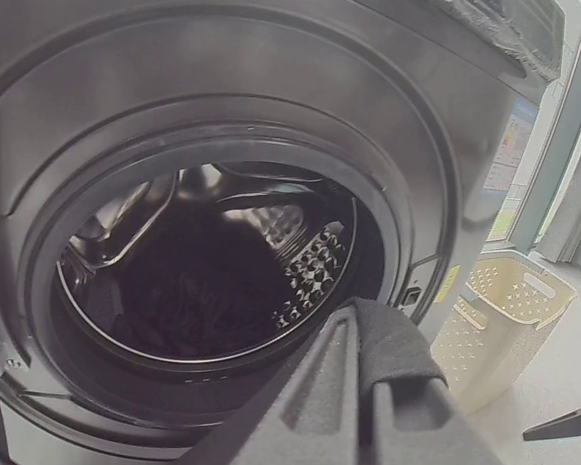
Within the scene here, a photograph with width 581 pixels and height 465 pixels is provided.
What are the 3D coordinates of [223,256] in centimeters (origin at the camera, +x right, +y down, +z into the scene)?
(-10.4, 3.8, 51.4)

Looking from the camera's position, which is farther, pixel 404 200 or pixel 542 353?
pixel 542 353

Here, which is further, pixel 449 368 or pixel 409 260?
pixel 449 368

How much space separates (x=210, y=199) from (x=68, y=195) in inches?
13.25

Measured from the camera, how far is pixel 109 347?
32.0 cm

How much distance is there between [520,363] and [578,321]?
85.9 centimetres

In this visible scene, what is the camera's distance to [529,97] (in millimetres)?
252

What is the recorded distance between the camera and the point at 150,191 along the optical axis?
47.0cm

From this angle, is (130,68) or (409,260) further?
(409,260)

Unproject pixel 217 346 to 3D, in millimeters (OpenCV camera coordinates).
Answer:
(-98, 153, 432)

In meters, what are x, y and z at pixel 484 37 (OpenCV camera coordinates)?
(0.153, -0.150, 0.188)

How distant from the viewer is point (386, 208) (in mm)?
258

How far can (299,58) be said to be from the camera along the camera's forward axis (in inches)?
6.58

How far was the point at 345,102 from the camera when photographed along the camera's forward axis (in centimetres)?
19.4

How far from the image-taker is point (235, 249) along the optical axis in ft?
1.76

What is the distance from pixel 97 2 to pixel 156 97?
0.187ft

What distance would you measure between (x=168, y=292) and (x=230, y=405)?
16.9 cm

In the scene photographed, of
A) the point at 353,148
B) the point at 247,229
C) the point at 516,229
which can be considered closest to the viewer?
the point at 353,148

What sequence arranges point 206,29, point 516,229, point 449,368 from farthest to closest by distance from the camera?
point 516,229 > point 449,368 > point 206,29

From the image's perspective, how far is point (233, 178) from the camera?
0.50 meters

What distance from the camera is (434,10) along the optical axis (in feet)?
0.53

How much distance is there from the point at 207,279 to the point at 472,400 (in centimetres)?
65.5

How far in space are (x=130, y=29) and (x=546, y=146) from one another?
210.4 cm
